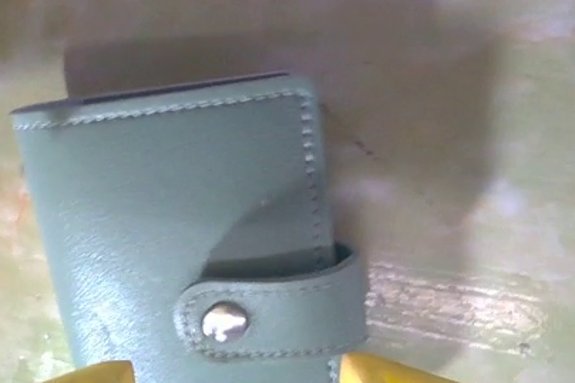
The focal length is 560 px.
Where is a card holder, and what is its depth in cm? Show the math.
Position in the image: (199, 269)
Edges: (64, 325), (353, 252)
Apparent size = √((353 - 64)² + (325 - 252)²) = 298 px
Physical size ≈ 7.5 cm
Distance from the camera = focal length × physical size / apparent size = 560 × 7.5 / 298 = 14.1 cm
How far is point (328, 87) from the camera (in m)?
0.130
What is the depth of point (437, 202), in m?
0.131
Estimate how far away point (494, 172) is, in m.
0.126
